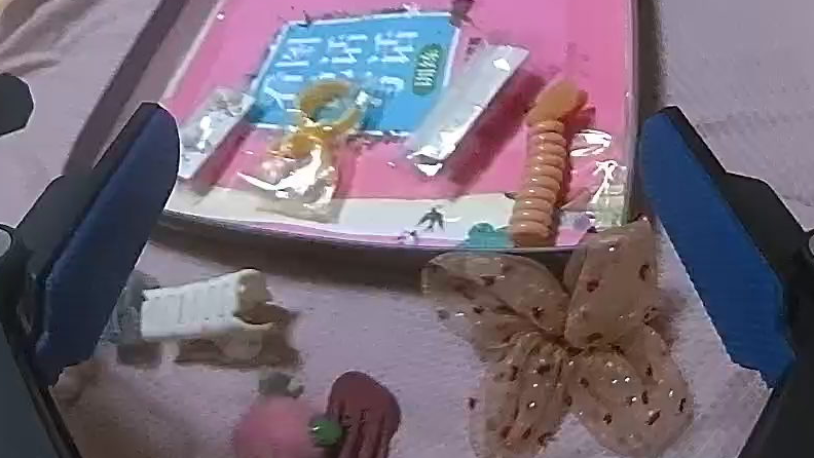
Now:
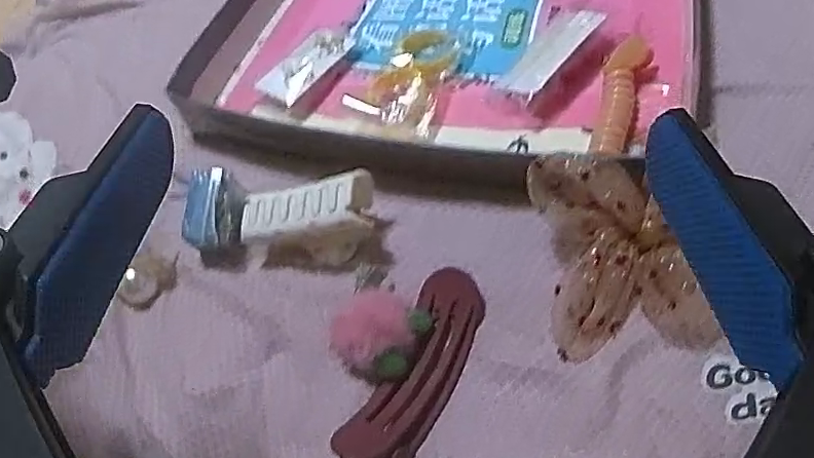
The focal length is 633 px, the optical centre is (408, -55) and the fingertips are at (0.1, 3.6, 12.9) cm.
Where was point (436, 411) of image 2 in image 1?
out of view
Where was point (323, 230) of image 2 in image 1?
[218, 333]
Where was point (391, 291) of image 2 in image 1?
[298, 395]
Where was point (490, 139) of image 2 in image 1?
[398, 216]
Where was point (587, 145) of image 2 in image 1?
[509, 214]
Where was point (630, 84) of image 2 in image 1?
[559, 138]
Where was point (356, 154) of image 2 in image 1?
[254, 241]
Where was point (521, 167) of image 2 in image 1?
[420, 265]
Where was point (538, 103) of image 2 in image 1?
[451, 166]
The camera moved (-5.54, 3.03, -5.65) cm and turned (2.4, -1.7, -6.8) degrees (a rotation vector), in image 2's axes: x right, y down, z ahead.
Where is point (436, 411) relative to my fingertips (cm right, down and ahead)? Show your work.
Same point in image 1: out of view, so can't triangulate
Depth ~ 21.5 cm
Right of the camera ~ 1.2 cm
Down from the camera ~ 19.8 cm
Offset = (right, down, depth) - fingertips = (1.2, 19.8, 21.5) - (0.1, 3.6, 12.9) = (1.1, 16.2, 8.6) cm
If I closed now, would that point be between the fingertips? no
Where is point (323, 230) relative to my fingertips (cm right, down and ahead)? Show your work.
Same point in image 1: (218, 333)
Lens distortion: too large to triangulate
Depth ~ 27.7 cm
Right of the camera ~ -4.0 cm
Down from the camera ~ 13.5 cm
Offset = (right, down, depth) - fingertips = (-4.0, 13.5, 27.7) - (0.1, 3.6, 12.9) = (-4.1, 9.9, 14.8) cm
If I closed now, would that point be between the fingertips? no
